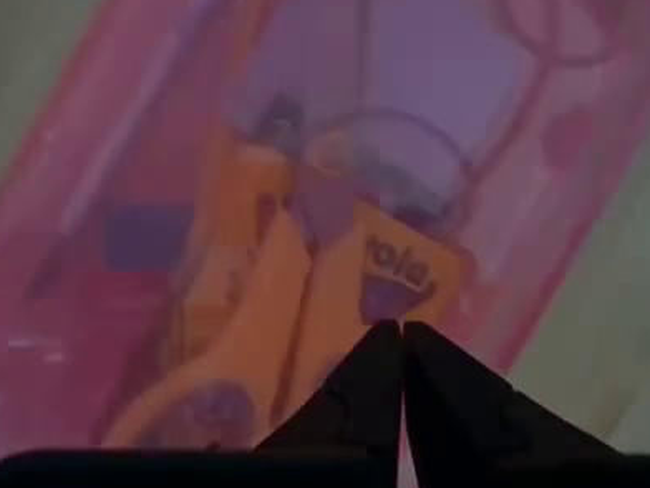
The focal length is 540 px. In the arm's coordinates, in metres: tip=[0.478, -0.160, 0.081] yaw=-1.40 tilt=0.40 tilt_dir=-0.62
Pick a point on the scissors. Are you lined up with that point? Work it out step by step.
Scissors: at (246, 309)
Spot straight below the gripper: (321, 297)
Error right in the image: about -0.026 m
Error up in the image: about -0.004 m
Image right, in the arm's axes = (cos(yaw), sin(yaw)) = (cos(-1.40), sin(-1.40)) = (0.170, -0.985)
Image up, in the arm's axes = (-sin(yaw), cos(yaw)) = (0.985, 0.170)
Move = error right * image right + error up * image up = -0.026 * (0.170, -0.985) + (-0.004) * (0.985, 0.170) = (-0.008, 0.025) m
Target = tip + move = (0.478, -0.160) + (-0.008, 0.025) = (0.470, -0.135) m
Distance to move = sqrt((-0.008)^2 + 0.025^2) = 0.026 m
Lined up (within 0.02 m)? 0.026 >= 0.02, so no
